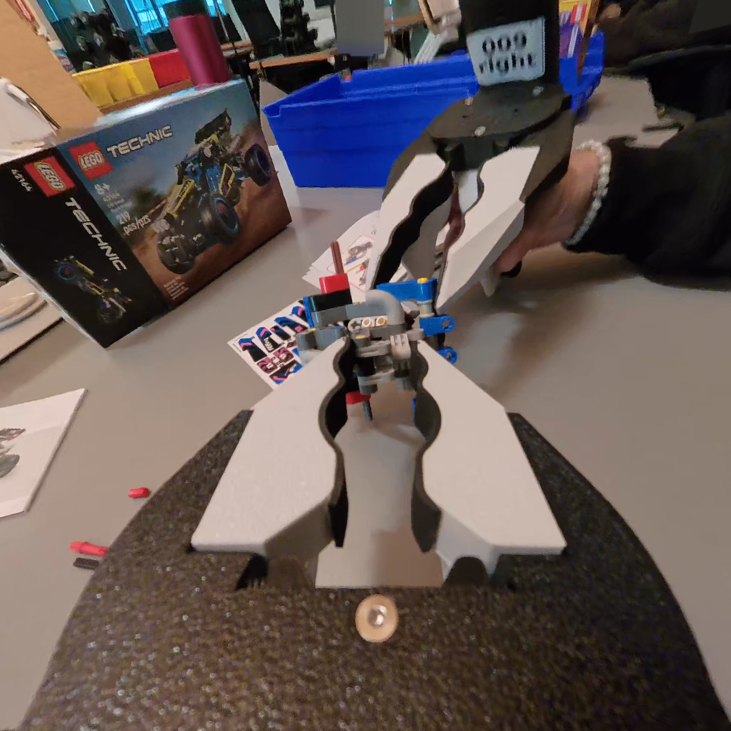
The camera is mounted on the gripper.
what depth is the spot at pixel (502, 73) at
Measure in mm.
209 mm.
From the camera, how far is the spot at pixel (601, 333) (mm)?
233 mm.
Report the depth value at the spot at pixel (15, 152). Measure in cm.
26.5 cm.
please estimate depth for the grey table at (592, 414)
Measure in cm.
19.2 cm.
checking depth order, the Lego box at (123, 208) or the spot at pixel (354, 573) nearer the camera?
The spot at pixel (354, 573).
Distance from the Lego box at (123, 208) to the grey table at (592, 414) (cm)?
38.1 cm.
